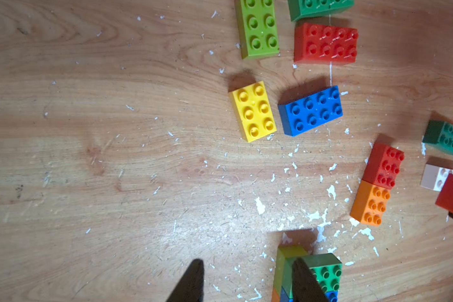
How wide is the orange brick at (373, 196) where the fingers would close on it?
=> Roughly 3.9 centimetres.
